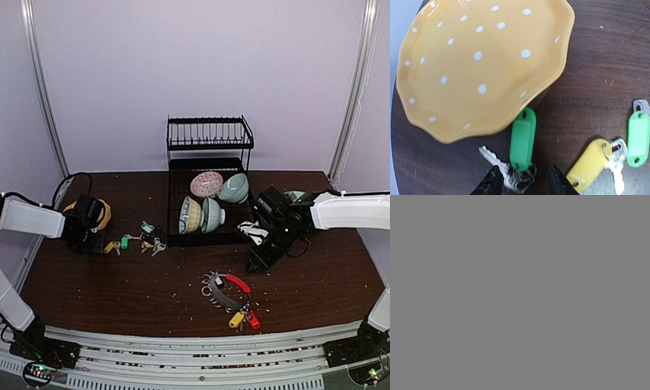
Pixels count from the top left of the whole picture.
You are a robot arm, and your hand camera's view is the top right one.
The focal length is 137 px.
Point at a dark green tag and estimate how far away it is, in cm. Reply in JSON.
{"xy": [522, 140], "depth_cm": 9.9}
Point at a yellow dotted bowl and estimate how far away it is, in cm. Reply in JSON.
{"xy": [480, 61], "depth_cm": 10.5}
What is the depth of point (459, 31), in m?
0.113
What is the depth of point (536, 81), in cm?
8.8
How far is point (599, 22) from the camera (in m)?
0.104
